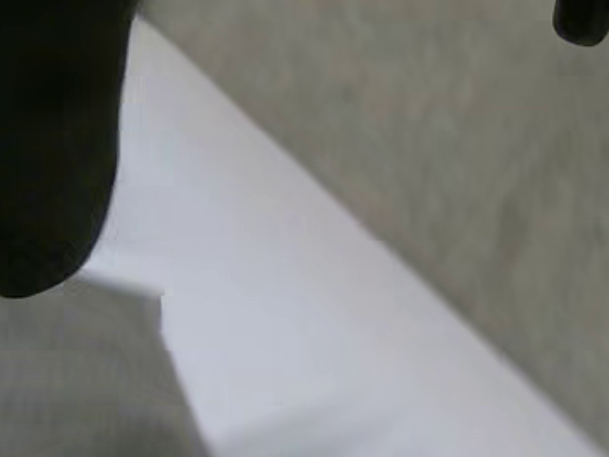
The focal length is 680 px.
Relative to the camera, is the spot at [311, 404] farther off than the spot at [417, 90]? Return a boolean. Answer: false
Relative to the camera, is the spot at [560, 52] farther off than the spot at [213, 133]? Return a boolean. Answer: false
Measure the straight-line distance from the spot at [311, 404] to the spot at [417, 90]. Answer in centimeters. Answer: 38.8 cm
